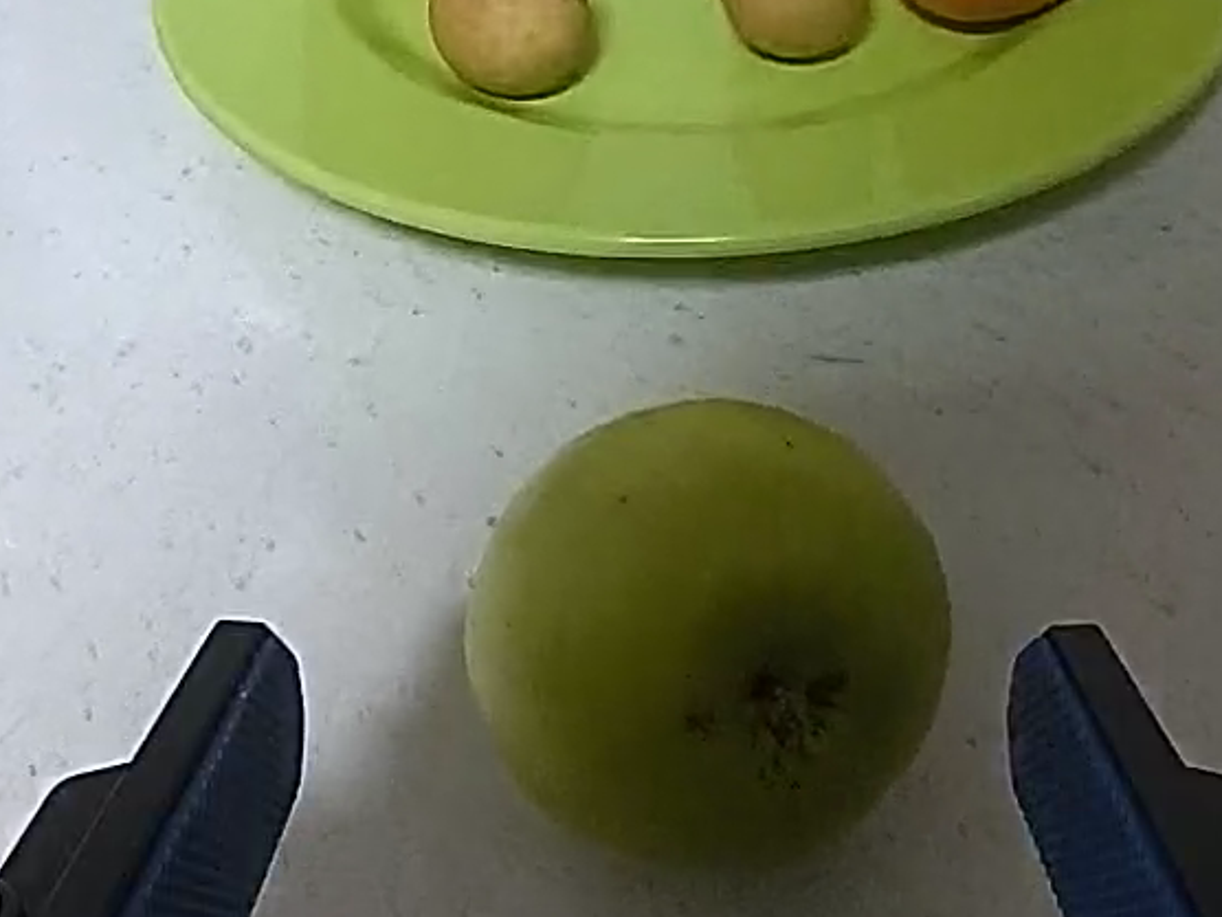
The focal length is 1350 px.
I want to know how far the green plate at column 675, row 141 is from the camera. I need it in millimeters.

214 millimeters

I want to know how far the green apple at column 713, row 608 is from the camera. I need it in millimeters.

121 millimeters

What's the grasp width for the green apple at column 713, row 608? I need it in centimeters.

4.7 centimeters

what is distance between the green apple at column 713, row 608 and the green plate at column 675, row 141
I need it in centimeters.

10.7 centimeters

